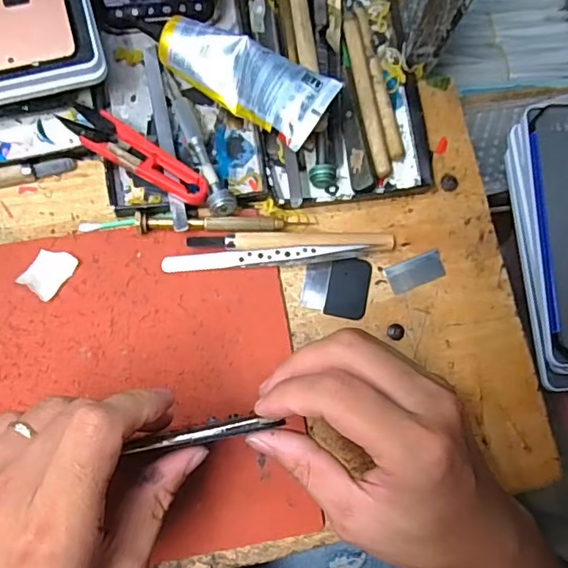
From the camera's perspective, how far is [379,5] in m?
0.39

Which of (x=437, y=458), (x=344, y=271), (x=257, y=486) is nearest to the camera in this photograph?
(x=437, y=458)

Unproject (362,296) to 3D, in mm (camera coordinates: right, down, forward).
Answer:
(50, 9, 346)

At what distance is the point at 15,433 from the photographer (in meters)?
0.22

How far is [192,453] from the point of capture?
0.802 feet

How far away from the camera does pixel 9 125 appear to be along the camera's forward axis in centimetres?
35.1

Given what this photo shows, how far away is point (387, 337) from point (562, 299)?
0.401ft

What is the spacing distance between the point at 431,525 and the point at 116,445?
135 mm

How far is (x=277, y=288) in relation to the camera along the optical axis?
34.0 cm

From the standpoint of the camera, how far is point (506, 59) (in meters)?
0.50

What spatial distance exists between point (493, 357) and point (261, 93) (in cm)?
21.8

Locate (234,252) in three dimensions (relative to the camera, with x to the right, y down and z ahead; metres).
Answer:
(-0.031, -0.018, 0.334)

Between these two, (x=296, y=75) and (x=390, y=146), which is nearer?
(x=296, y=75)

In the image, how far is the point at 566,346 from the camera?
346 millimetres

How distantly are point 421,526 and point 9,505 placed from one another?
16.4cm

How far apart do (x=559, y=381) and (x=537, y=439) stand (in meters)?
0.05

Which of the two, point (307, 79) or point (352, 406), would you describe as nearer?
point (352, 406)

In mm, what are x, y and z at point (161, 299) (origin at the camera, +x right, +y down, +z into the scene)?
(-76, 10, 331)

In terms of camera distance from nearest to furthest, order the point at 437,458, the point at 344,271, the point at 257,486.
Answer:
the point at 437,458 → the point at 257,486 → the point at 344,271

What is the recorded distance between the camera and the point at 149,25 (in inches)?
14.33

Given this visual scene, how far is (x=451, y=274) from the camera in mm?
355

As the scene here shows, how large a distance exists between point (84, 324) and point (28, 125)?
0.437ft

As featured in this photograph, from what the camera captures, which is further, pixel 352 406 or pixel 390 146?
pixel 390 146
